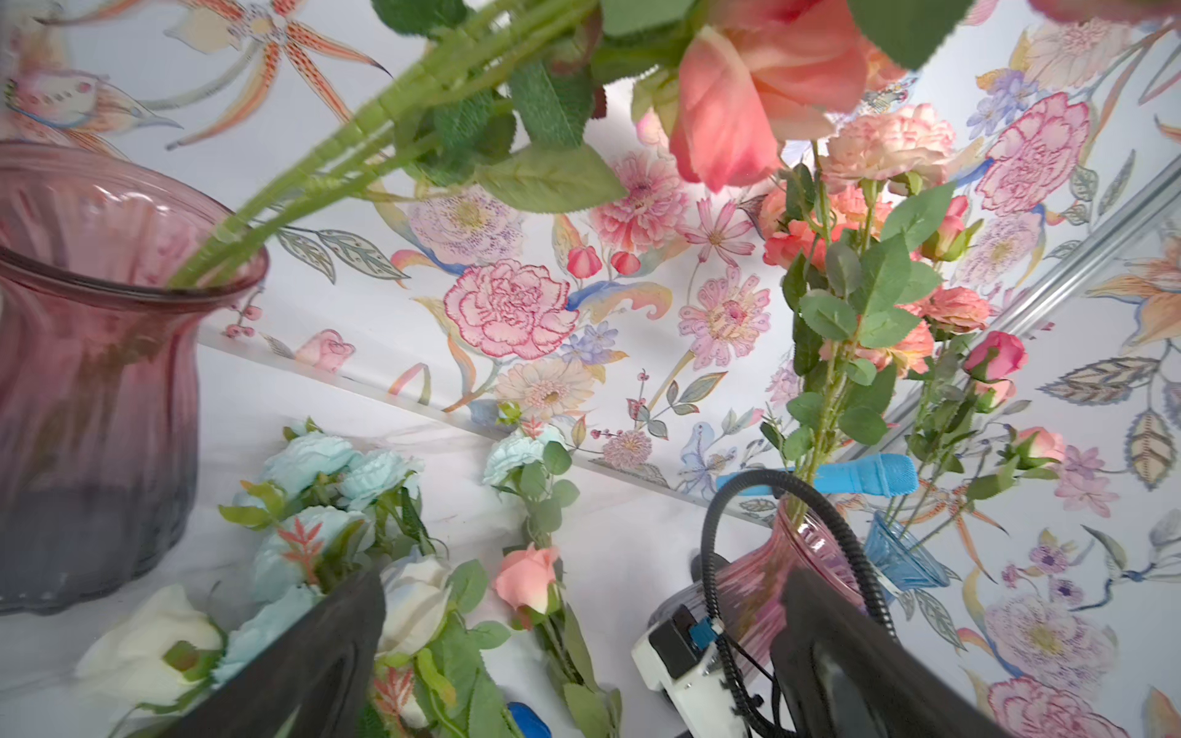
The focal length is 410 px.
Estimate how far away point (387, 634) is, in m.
0.237
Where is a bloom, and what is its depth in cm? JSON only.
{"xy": [727, 321], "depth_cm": 59.4}
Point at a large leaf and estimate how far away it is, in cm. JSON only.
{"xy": [547, 180], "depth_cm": 17.3}
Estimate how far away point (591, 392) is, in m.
0.601
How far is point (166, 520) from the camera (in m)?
0.247
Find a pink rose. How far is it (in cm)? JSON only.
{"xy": [506, 303], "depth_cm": 49.8}
